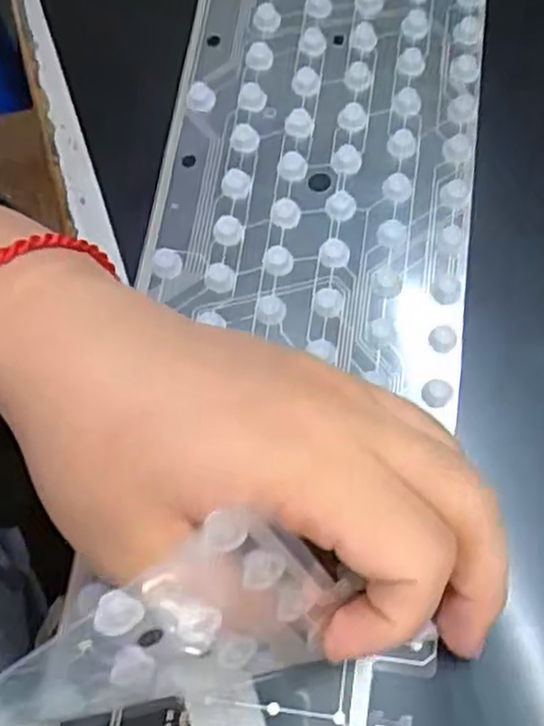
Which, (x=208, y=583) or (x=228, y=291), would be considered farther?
(x=228, y=291)

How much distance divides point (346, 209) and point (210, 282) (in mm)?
56

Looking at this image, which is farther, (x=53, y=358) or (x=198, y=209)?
(x=198, y=209)

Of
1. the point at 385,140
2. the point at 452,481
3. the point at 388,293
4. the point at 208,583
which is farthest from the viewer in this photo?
the point at 385,140

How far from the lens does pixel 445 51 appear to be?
12.37 inches

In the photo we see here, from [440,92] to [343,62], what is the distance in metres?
0.040

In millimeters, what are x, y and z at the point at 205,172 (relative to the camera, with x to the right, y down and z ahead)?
(-24, -68, 290)

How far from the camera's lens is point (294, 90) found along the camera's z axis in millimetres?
303

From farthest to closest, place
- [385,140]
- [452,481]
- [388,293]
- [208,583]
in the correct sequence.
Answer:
[385,140]
[388,293]
[452,481]
[208,583]

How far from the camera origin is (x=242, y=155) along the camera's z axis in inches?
11.49

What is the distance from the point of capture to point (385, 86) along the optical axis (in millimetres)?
304

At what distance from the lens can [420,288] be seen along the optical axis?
0.264m

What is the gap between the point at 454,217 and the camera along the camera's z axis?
0.908 ft

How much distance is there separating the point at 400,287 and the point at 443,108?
3.19 inches

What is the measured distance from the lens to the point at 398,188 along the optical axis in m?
0.281

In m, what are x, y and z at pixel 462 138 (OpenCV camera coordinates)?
(0.071, -0.081, 0.292)

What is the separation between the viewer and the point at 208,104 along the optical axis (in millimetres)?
304

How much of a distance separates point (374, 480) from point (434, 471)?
0.063 feet

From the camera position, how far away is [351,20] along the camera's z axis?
32.1cm

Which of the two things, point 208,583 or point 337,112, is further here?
point 337,112

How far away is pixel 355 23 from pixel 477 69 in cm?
5.2

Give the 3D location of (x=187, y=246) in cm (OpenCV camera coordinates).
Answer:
(-3.0, -4.0, 27.5)
